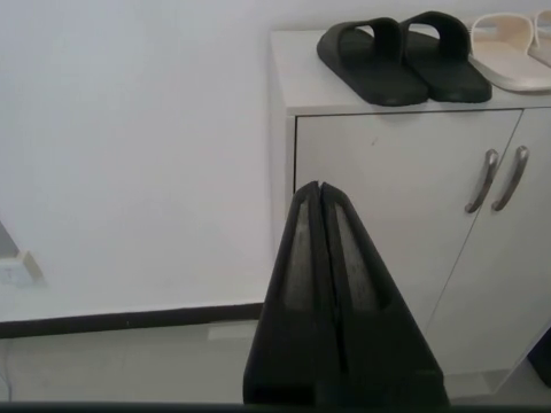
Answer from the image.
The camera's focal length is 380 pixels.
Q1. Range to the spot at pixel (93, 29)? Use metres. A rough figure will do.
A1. 0.49 m

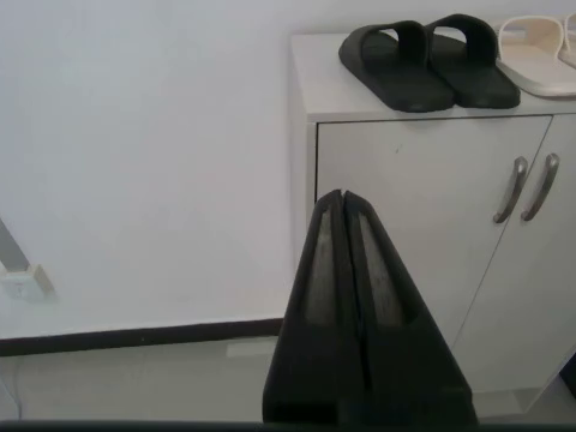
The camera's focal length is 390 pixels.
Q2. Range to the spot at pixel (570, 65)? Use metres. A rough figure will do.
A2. 0.37 m

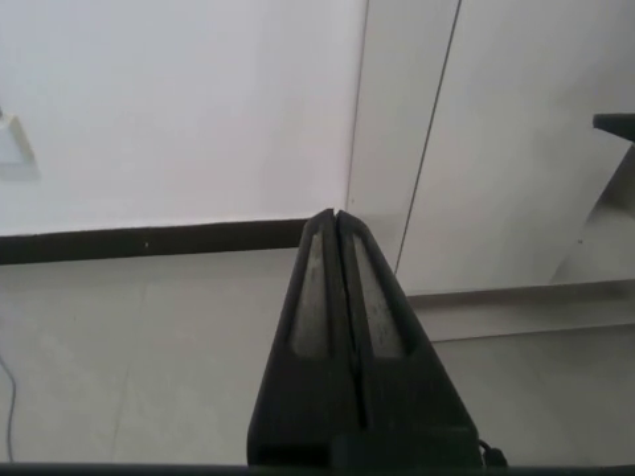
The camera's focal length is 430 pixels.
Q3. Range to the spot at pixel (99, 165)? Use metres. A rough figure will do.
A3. 0.60 m

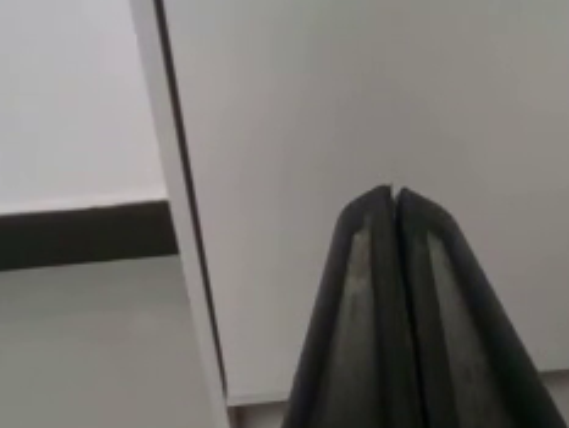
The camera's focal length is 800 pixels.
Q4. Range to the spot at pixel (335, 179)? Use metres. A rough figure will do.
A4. 0.33 m

